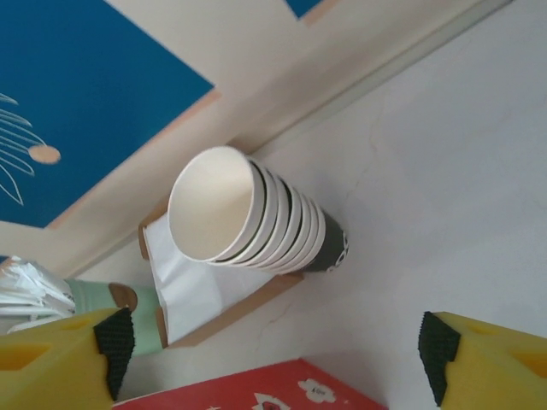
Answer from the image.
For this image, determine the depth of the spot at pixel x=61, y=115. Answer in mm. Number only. 393
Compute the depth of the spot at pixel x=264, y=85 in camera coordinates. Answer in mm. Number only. 434
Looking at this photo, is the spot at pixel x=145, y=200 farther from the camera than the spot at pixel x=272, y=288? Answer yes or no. Yes.
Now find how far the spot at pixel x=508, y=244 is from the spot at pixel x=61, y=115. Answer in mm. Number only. 498
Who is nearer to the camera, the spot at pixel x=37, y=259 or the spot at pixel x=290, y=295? spot at pixel x=290, y=295
